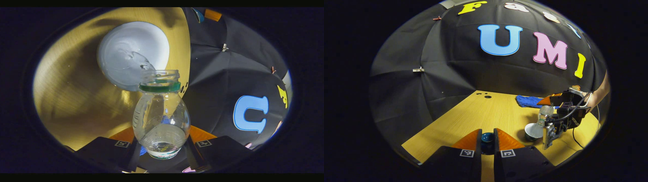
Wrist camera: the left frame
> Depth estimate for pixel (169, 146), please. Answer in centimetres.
Maybe 8.0 centimetres.
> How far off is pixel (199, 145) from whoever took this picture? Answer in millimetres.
67 millimetres from the camera.
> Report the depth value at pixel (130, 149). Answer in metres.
Roughly 0.064 metres from the viewpoint.
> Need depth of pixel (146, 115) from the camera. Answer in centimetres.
8.3 centimetres.
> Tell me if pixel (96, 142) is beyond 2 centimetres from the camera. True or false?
true
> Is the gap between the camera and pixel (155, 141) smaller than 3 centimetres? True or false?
false
